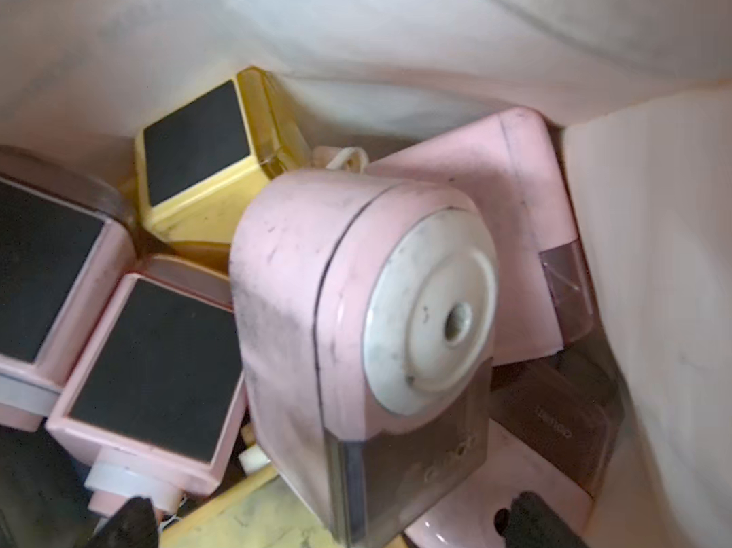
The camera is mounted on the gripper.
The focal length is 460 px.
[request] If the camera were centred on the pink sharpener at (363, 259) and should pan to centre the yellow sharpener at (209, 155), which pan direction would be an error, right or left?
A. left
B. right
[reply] B
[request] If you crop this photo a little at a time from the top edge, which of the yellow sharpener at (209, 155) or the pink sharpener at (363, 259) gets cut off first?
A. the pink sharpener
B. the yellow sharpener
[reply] B
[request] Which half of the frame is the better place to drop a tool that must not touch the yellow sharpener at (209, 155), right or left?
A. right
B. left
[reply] A
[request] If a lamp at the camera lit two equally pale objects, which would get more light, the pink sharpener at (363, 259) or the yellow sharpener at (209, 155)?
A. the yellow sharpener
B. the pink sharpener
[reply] B
